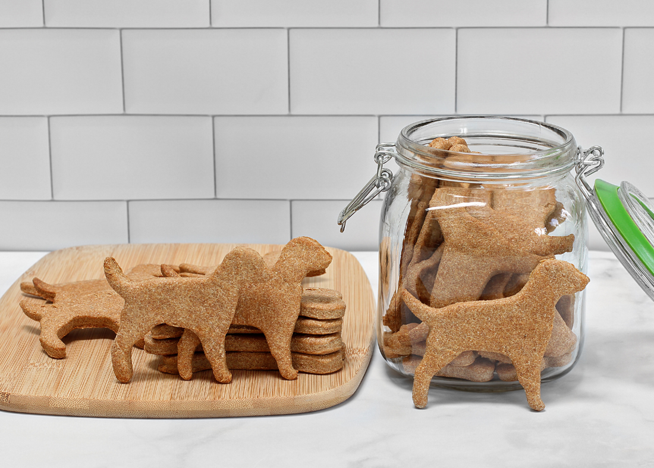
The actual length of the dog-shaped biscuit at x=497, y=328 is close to 0.105 metres.
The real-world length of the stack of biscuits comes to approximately 0.114 metres.
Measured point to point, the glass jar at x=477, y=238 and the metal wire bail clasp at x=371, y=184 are 0.087 metres apart.
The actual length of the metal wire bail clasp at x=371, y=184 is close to 0.061 metres.
